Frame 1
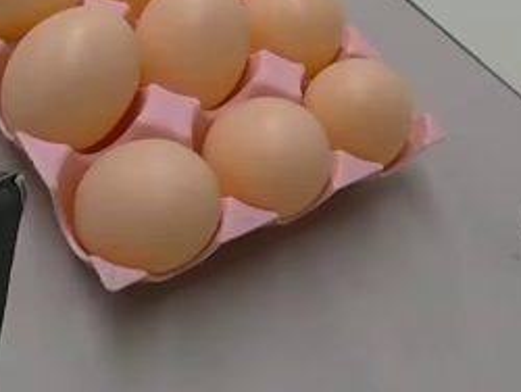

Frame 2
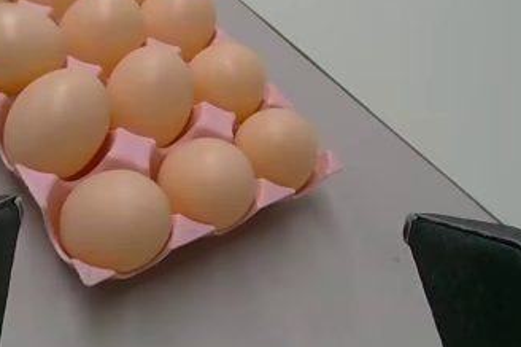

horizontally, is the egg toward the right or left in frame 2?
left

